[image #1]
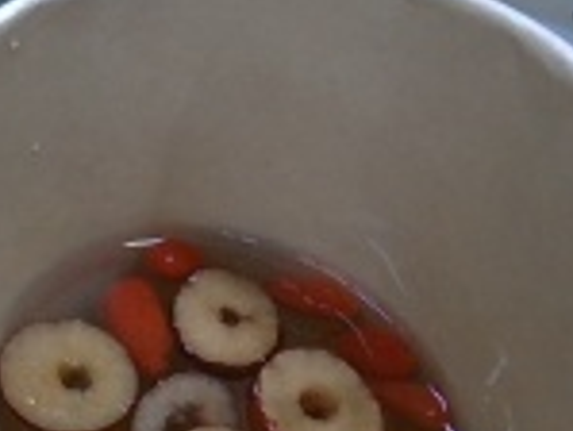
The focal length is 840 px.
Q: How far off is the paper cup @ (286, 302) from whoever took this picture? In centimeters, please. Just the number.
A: 13
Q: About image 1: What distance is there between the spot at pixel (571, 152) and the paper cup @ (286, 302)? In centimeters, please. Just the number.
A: 5
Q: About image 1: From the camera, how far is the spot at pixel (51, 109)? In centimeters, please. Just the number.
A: 10
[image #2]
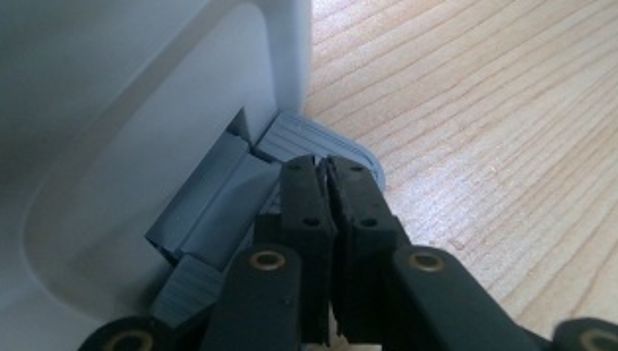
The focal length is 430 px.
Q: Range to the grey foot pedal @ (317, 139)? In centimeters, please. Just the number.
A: 13
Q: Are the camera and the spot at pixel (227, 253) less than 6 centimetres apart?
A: no
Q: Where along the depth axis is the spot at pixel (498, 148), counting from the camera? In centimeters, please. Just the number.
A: 14
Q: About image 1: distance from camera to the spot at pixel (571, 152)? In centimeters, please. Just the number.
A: 9
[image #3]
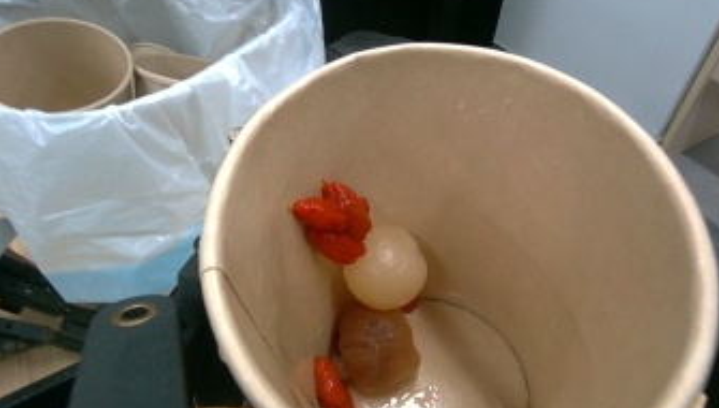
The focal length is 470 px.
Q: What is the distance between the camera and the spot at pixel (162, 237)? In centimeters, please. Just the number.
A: 26
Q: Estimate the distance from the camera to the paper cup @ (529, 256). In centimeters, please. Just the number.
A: 13
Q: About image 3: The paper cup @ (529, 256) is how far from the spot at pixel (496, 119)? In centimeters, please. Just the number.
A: 4
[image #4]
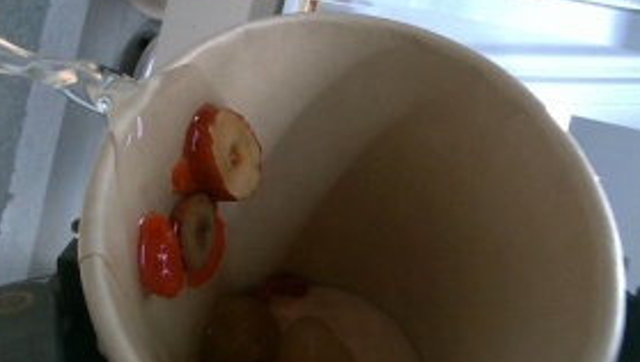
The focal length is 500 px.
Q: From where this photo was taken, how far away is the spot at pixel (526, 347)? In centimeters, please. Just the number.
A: 9
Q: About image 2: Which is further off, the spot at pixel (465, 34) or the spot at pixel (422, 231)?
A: spot at pixel (465, 34)
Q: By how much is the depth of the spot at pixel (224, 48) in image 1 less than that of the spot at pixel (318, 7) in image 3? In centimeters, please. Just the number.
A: 20
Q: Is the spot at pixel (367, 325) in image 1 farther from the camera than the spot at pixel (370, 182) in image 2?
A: yes
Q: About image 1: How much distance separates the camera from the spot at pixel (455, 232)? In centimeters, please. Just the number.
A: 12
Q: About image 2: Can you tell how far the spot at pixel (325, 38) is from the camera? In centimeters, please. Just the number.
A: 17
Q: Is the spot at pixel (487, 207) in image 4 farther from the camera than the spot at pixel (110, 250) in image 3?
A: no
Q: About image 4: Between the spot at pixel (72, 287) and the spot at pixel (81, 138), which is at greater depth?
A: spot at pixel (81, 138)
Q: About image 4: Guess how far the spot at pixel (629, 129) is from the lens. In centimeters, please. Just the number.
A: 179
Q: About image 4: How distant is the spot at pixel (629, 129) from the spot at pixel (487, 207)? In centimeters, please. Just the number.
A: 198
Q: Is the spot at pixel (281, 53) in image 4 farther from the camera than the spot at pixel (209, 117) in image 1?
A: no
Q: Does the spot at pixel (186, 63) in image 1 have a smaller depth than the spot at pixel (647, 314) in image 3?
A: no
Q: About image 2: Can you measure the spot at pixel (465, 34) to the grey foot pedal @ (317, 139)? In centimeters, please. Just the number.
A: 8
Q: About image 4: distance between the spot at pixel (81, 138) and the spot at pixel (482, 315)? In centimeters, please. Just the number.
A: 185
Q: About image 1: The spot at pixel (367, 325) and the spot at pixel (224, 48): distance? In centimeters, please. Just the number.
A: 5
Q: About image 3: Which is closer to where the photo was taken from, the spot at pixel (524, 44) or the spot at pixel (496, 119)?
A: spot at pixel (496, 119)
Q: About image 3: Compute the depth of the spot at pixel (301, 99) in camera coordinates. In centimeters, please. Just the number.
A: 9
